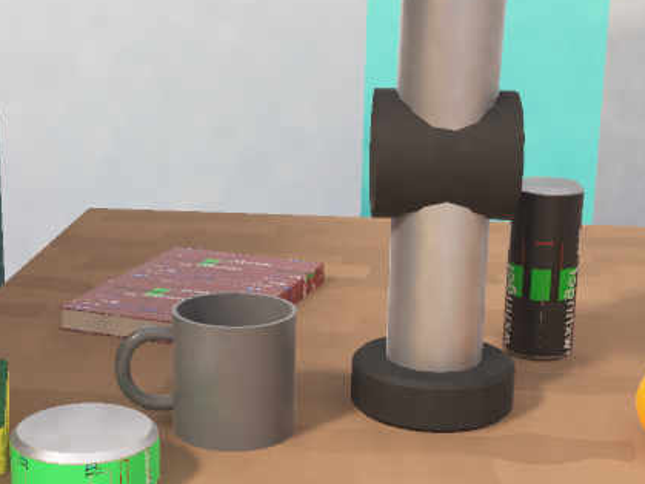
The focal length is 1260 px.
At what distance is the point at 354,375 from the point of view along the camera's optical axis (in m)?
0.849

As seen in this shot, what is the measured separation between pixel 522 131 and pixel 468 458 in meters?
0.205

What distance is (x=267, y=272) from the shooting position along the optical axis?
1126 mm

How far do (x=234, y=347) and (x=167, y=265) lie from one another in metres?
0.388

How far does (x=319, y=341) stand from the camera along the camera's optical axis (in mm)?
997

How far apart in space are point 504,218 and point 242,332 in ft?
0.624

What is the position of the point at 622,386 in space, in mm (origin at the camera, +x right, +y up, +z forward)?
(216, -104, 914)

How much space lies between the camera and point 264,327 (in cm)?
76.6

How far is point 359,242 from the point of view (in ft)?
4.330

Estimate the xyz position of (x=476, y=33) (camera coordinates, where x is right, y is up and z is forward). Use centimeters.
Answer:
(9.3, 12.6, 76.7)

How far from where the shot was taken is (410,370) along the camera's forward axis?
83.0 centimetres

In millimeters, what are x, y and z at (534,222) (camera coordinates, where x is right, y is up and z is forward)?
(156, 14, 936)

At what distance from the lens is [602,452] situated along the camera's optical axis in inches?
31.30

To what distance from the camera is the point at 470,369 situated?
32.92 inches

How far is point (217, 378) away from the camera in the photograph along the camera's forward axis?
2.523 ft

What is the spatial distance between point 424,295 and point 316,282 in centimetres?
33.5
